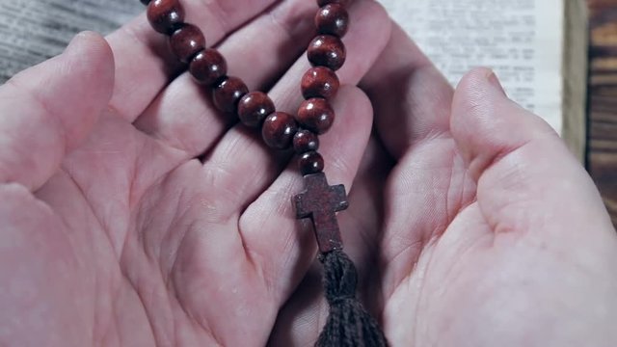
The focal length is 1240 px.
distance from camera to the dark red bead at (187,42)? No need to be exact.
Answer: I'd estimate 0.38m.
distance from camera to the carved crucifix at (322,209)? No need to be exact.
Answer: I'd estimate 0.35m.
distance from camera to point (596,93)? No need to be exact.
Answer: I'd estimate 0.45m.
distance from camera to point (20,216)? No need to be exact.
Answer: I'd estimate 0.31m.
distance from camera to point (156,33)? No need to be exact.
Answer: I'd estimate 0.39m.
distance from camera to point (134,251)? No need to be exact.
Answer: I'd estimate 0.34m.
